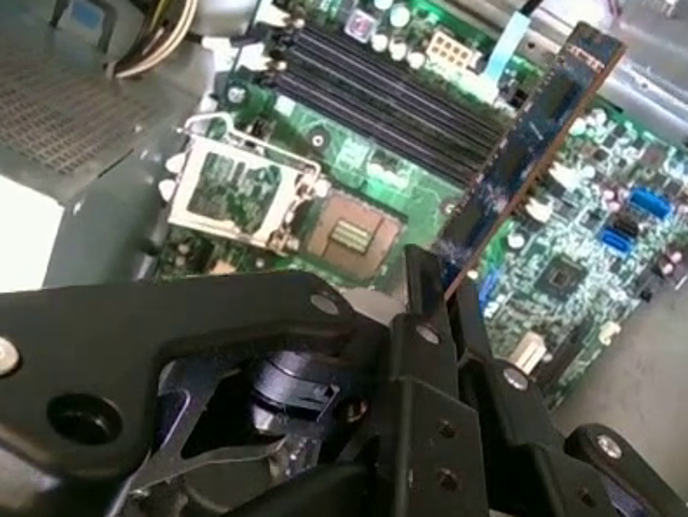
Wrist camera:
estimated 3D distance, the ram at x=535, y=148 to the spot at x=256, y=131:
8.4 inches
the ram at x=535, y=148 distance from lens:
5.5 inches
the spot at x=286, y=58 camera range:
12.8 inches
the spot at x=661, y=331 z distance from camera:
13.4 inches
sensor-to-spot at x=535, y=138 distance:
5.6 inches
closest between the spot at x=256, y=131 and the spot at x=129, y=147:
the spot at x=129, y=147
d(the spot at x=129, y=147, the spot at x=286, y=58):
3.6 inches
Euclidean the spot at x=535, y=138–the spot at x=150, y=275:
11.3 inches
